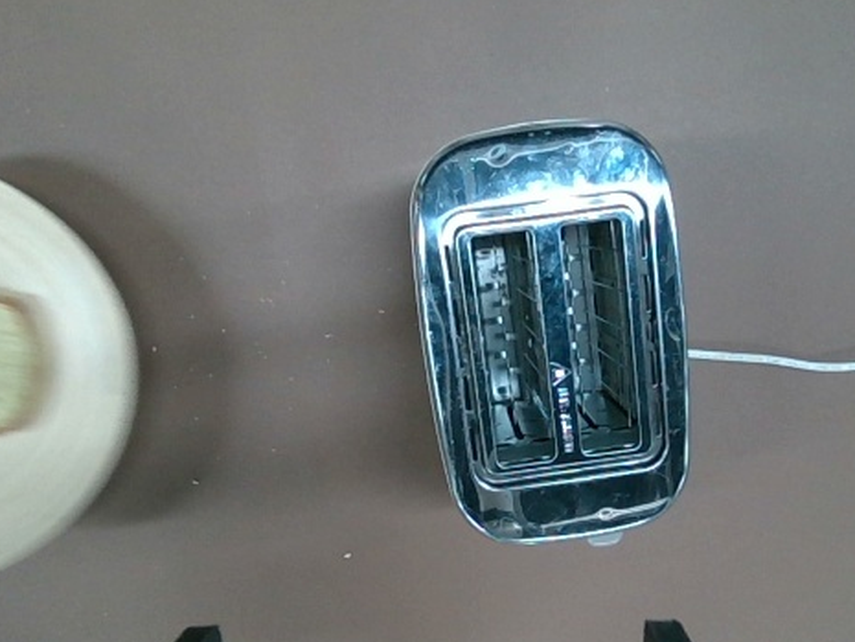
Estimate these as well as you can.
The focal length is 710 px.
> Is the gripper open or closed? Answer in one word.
Open
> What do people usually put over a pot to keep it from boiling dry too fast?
A lid
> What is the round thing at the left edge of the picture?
It is a pale, round plate or board, only partly in view.
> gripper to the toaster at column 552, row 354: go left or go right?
right
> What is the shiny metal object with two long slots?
It is a two-slot toaster seen from above.
